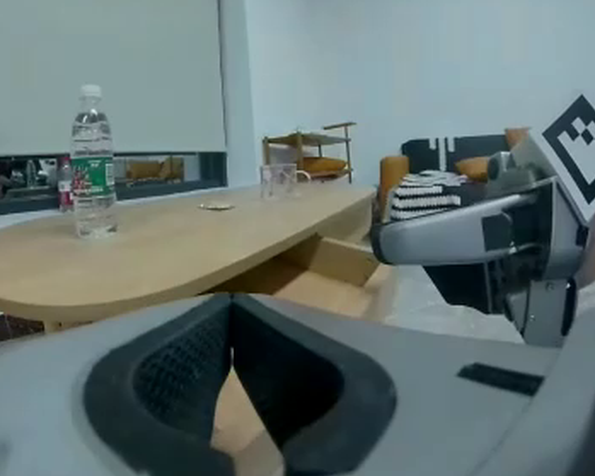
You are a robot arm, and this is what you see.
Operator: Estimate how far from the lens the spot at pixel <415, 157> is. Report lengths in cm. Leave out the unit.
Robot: 196.8
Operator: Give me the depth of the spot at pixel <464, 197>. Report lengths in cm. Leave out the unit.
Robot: 134.5
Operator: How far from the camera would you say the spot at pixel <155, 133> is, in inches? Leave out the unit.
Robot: 42.7
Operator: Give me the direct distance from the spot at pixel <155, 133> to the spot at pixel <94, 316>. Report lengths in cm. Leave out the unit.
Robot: 122.6
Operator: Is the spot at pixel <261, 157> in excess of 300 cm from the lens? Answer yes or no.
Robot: No.
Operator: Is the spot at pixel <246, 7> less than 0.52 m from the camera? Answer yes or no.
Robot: No.
